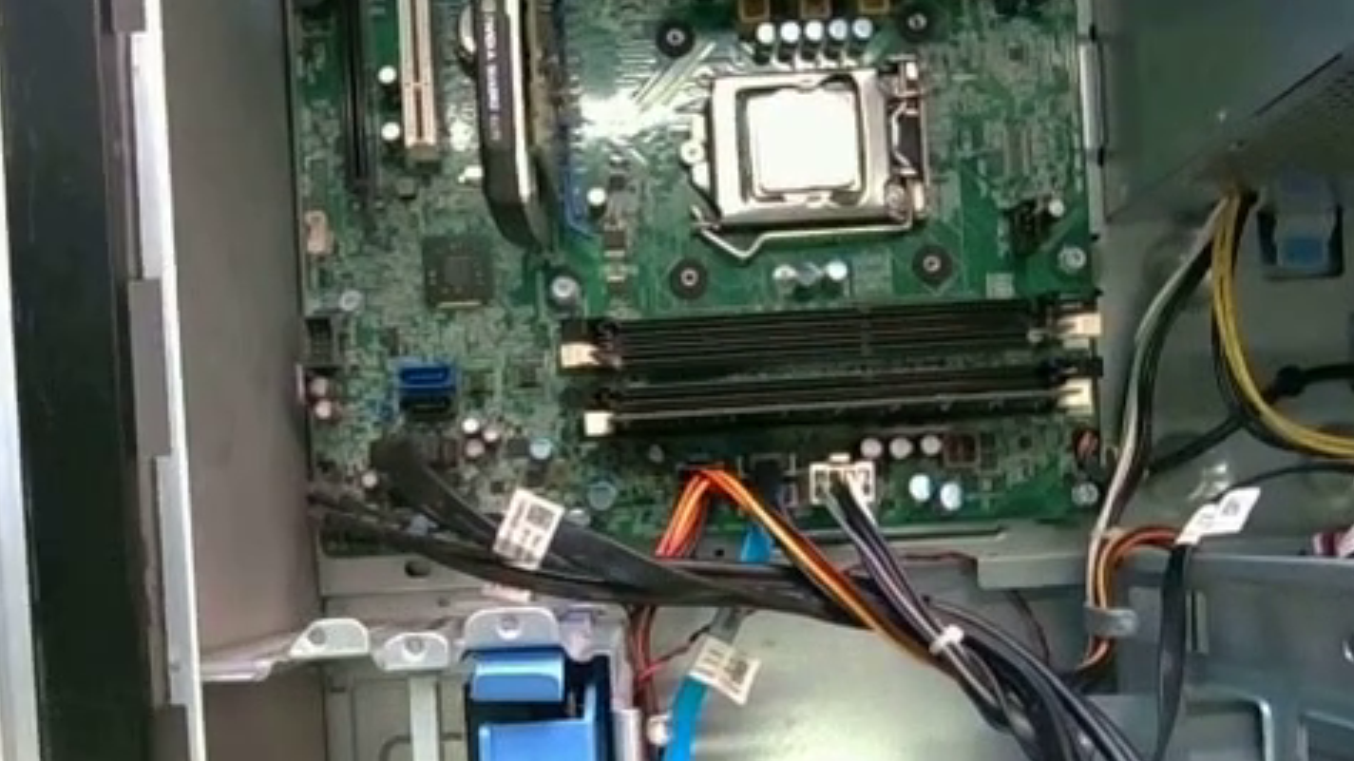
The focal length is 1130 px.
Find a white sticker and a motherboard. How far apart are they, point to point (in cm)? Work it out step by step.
White sticker: at (528, 525), depth ≈ 27.9 cm
Motherboard: at (694, 146), depth ≈ 34.5 cm
Offset in the image plane ≈ 12.6 cm
Depth offset = 34.5 - 27.9 = 6.6 cm
Distance = √(offset in the image plane² + depth offset²) = √(12.6² + 6.6²) = 14.2 cm
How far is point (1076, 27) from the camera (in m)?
0.35
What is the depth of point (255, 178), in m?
0.31
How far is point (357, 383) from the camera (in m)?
0.35
